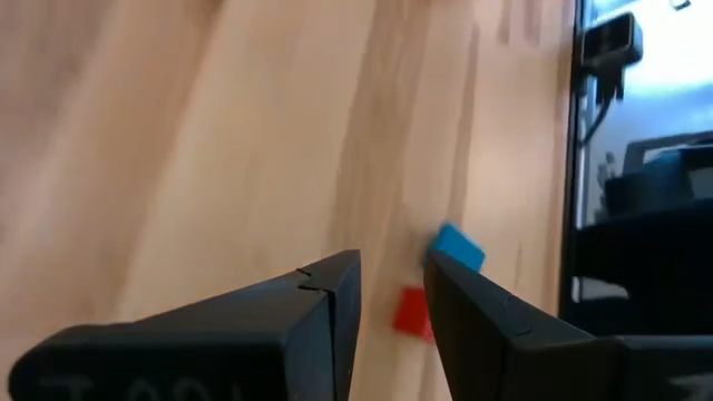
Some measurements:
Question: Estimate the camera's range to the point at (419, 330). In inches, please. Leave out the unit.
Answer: 8.5

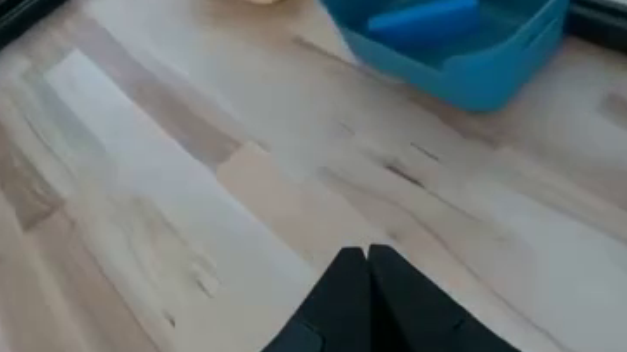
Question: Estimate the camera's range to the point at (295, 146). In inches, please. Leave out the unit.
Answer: 15.5

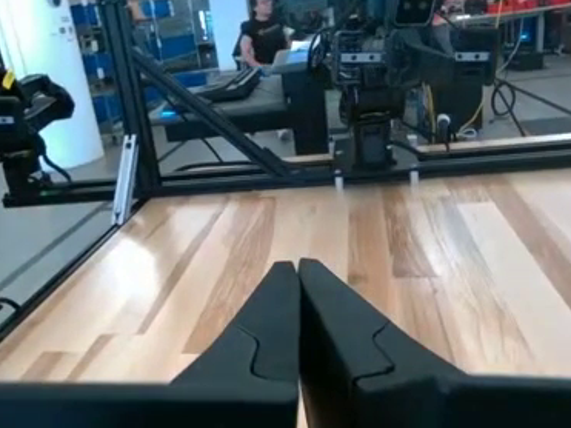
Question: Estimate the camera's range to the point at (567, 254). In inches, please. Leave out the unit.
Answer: 19.5

